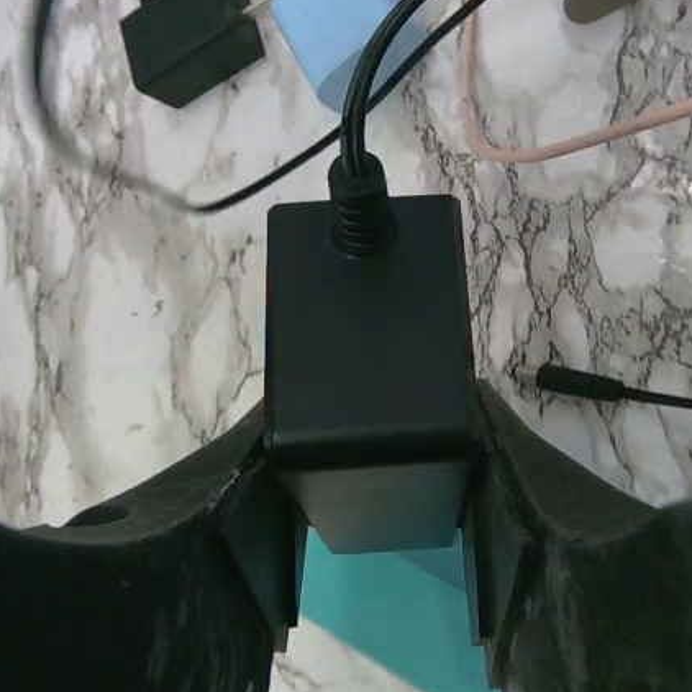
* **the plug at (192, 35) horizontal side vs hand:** Left
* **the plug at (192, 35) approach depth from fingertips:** 6.2 inches
